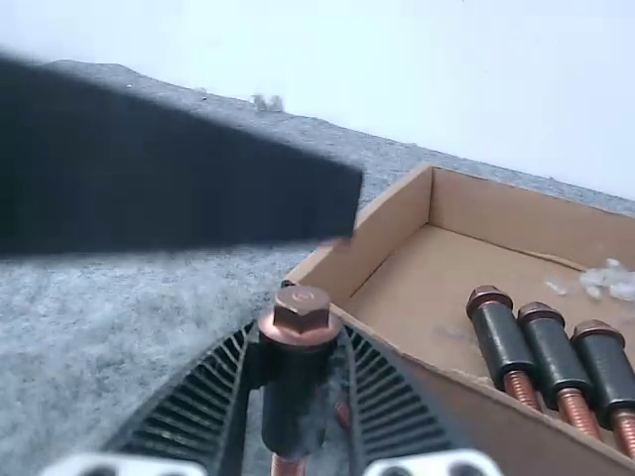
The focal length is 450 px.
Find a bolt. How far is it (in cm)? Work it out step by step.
Position in the image: (508, 357)
Endpoints: (484, 358), (526, 342)
Apparent size = √((526 - 484)² + (358 - 342)²) = 45 px
Real size ≈ 1.7 cm
Distance from the camera = focal length · real size / apparent size = 450 · 1.7 / 45 = 17.0 cm
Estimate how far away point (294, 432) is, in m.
0.118
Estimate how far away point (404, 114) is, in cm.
39.8
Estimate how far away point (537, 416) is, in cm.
12.3
